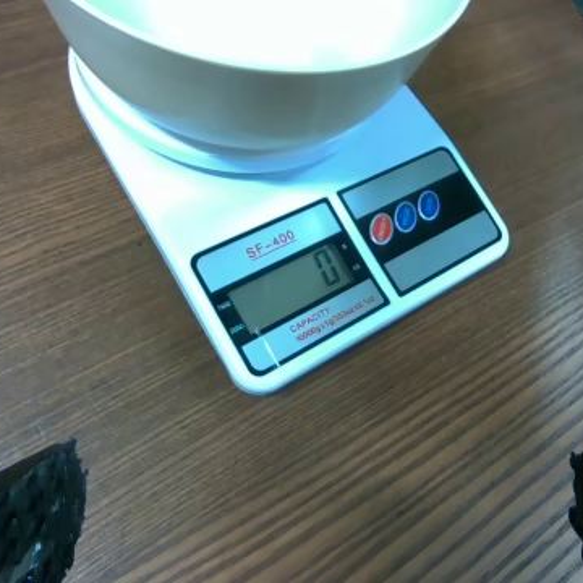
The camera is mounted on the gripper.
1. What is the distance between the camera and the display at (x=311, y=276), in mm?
224 millimetres
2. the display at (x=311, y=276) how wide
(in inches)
0.8 inches
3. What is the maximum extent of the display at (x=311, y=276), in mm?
50 millimetres
